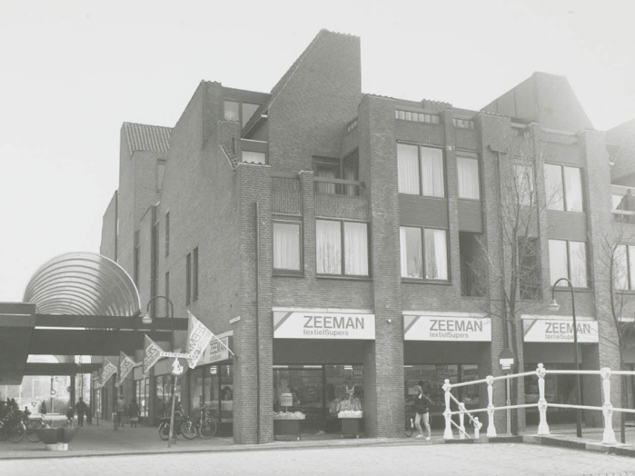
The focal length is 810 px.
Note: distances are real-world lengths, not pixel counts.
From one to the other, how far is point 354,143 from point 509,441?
18.2 metres

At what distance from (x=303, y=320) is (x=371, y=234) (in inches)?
167

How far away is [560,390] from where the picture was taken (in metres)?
34.0

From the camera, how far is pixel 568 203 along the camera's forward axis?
3336cm

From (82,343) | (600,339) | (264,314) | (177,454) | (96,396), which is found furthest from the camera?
(96,396)

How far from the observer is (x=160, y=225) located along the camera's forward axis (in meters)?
43.6

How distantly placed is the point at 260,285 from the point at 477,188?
1002 cm

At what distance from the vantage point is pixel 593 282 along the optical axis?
1288 inches

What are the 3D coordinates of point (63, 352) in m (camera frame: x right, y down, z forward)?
(-13.45, 6.08, 42.83)

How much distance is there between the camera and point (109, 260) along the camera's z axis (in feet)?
129

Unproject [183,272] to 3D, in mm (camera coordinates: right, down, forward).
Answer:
(-6245, 1624, 37582)

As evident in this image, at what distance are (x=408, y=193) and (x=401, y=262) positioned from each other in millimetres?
2678

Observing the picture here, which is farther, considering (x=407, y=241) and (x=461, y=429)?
(x=407, y=241)

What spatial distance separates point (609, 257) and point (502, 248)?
4231 mm

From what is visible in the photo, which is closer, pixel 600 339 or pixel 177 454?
pixel 177 454

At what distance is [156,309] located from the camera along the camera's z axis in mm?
44634

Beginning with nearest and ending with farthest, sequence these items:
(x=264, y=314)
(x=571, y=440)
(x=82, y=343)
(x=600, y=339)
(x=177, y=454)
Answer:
(x=571, y=440) < (x=177, y=454) < (x=264, y=314) < (x=600, y=339) < (x=82, y=343)

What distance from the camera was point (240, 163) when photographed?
2851 cm

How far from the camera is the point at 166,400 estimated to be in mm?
40342

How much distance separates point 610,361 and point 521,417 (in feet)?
16.0

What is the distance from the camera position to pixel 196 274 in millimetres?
35324

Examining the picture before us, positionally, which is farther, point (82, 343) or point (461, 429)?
point (82, 343)

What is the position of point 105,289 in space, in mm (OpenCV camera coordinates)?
(-11084, 2688, 42401)
